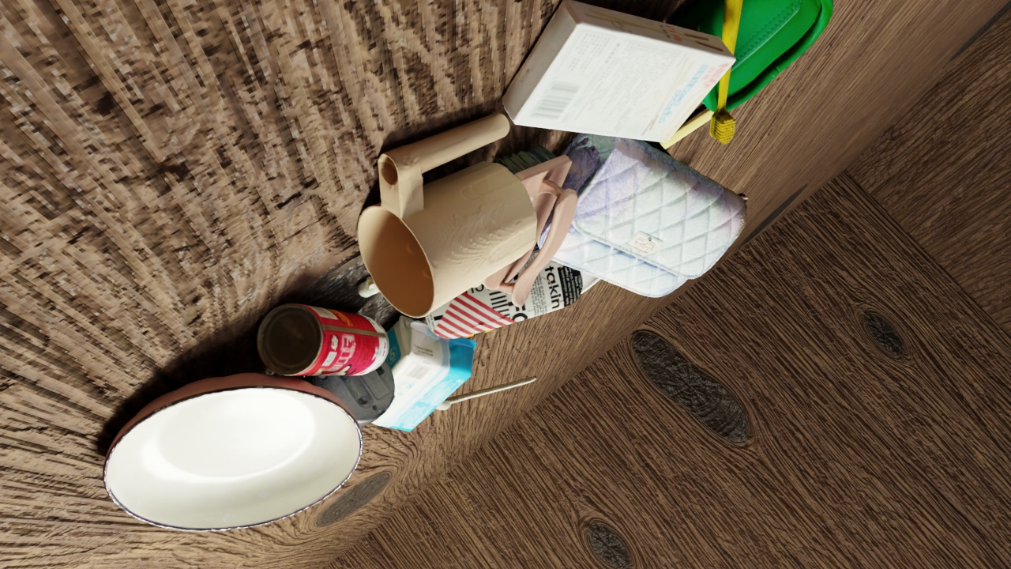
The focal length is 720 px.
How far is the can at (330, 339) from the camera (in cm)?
58.8
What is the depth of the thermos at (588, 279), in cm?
76.5
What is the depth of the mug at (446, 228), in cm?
51.0
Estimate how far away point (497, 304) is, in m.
0.696
